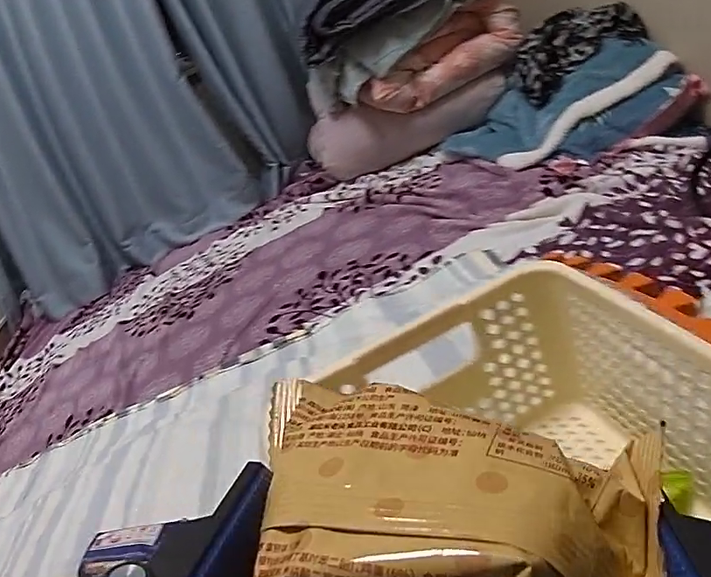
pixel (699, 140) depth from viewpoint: 0.846 metres
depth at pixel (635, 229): 0.691 metres
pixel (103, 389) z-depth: 0.964 metres
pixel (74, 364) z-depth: 1.155 metres
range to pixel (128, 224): 1.600 metres
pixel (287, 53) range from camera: 1.591 metres
